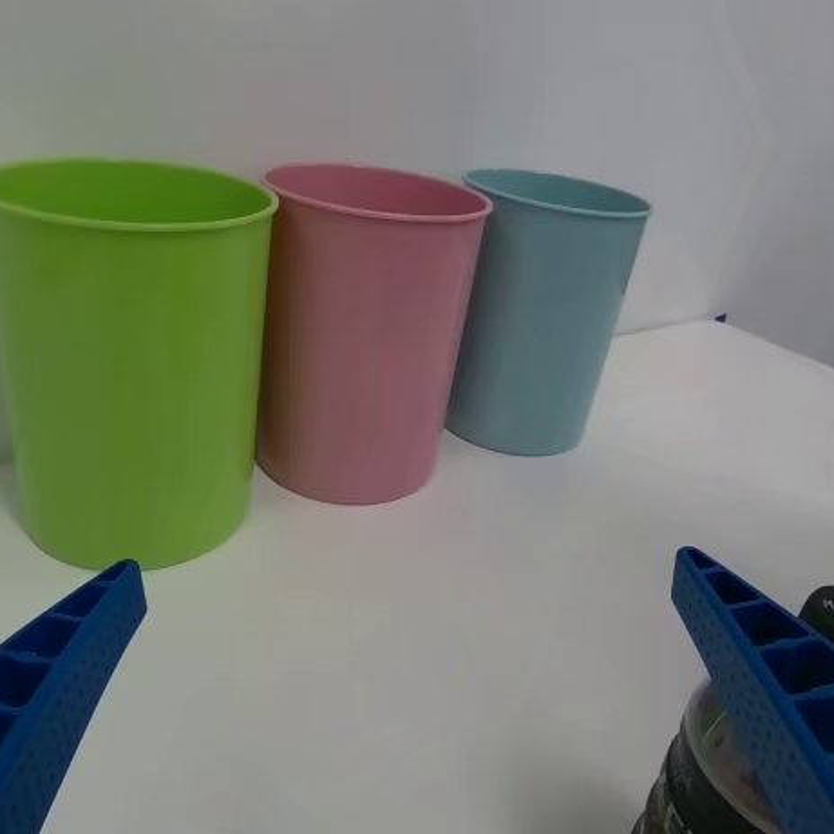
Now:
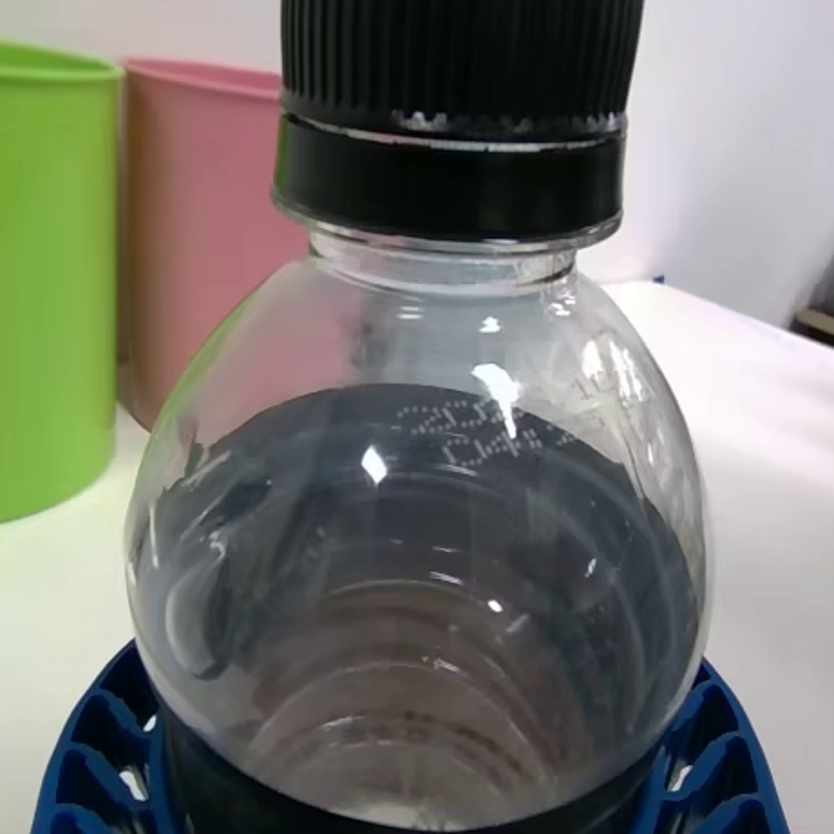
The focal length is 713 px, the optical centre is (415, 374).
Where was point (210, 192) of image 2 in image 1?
[337, 287]
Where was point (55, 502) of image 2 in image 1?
[205, 546]
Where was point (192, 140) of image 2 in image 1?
[324, 245]
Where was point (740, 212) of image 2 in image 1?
[802, 253]
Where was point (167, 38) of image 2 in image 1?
[290, 140]
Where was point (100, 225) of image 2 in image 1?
[254, 323]
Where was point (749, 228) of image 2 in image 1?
[811, 267]
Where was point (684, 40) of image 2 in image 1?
[748, 100]
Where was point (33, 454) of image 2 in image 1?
[193, 509]
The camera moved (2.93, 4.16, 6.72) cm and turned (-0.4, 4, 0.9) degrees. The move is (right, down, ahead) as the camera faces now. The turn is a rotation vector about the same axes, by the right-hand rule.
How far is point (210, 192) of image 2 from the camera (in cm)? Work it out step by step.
Same point in image 1: (337, 287)
Lens distortion: small
Corrected for the turn = (337, 287) rotated by (0.4, -4, -0.9) degrees = (285, 283)
Shift in y = 283 - 192 = 91 px
Pixels from centre = 283 - 374 = -91 px
Depth = (focal length * move down - pixels from centre * move ahead) / shift = (713 * 4.16 - (-91) * 6.72) / 91 = (2966.08 - (-611.52)) / 91 = 3577.6 / 91 = 39.3 cm
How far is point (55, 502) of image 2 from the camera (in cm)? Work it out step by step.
Same point in image 1: (205, 546)
Lens distortion: small
Corrected for the turn = (205, 546) rotated by (0.4, -4, -0.9) degrees = (153, 548)
Shift in x = 153 - 55 = 98 px
Pixels from centre = 153 - 415 = -262 px
Depth = (focal length * move right - pixels from centre * move ahead) / shift = (713 * 2.93 - (-262) * 6.72) / 98 = (2089.09 - (-1760.64)) / 98 = 3849.73 / 98 = 39.3 cm
